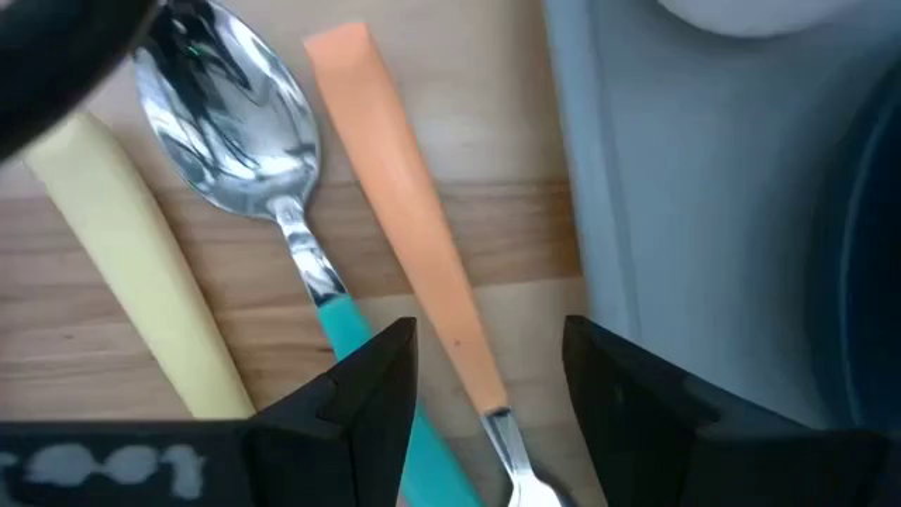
**By how much, and which way, is the orange-handled utensil off to the side of the gripper? Give it in mm. Roughly is fine. Answer in a sentence.**
With respect to the gripper tips, the lateral displacement of the orange-handled utensil is 23 mm left.

**Gripper needs to face the pale yellow handle. What's the shift across and up/down? Give it in mm. Roughly is fine. Answer in a sentence.**
To aim the arm at the pale yellow handle, jog it 95 mm left and 13 mm up.

**gripper to the shiny metal spoon move?? left right up down fwd back
Give it in mm. Roughly is fine. Answer in a sentence.**
The three-part move needed to put the fingertips on the shiny metal spoon is 70 mm left, 54 mm up and 33 mm forward.

**So how far away from us is the orange-handled utensil in this picture? Give it in mm. Roughly is fine. Tell me briefly.**
The orange-handled utensil sits 128 mm from the camera.

**How far must I push the gripper forward so the fingertips line up with the pale yellow handle? Give it in mm. Roughly is fine. Answer in a sentence.**
The gripper's remaining advance to be level with the pale yellow handle is 16 mm.

